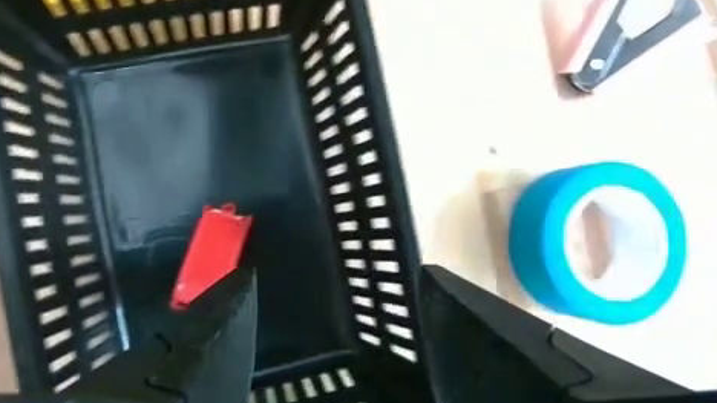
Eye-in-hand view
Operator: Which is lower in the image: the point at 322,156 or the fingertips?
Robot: the fingertips
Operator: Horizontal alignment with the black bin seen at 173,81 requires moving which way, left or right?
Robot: left
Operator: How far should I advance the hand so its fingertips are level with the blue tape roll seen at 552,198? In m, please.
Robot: 0.08
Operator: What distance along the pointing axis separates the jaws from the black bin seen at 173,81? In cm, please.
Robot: 10
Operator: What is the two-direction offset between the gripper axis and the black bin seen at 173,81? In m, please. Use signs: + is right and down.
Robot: -0.06, -0.03
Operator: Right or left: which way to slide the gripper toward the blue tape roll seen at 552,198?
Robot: right
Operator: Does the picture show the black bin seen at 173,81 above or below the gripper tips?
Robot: above
